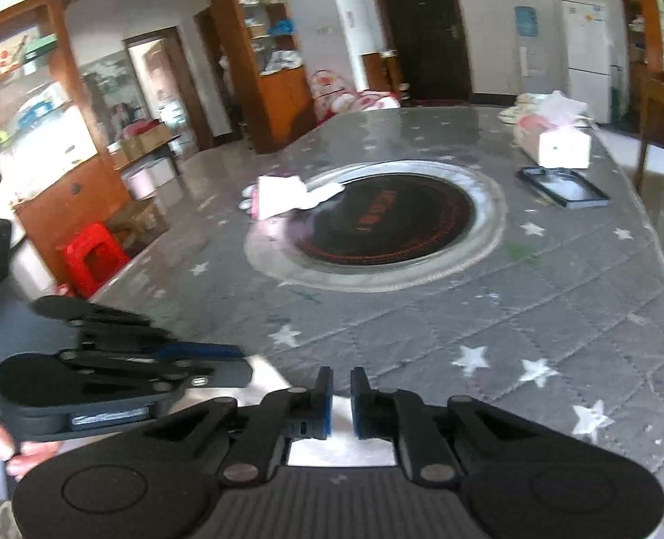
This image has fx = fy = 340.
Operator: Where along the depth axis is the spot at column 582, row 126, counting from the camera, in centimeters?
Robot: approximately 54.7 cm
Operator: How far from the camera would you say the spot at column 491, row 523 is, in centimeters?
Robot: approximately 3.6 cm
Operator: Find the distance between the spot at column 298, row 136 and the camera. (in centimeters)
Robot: approximately 355.2 cm
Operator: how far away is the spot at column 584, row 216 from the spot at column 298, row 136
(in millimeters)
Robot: approximately 3619 mm
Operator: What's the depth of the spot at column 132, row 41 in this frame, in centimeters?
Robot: approximately 305.3 cm
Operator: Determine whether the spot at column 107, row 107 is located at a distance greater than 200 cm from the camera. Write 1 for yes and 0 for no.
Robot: 1
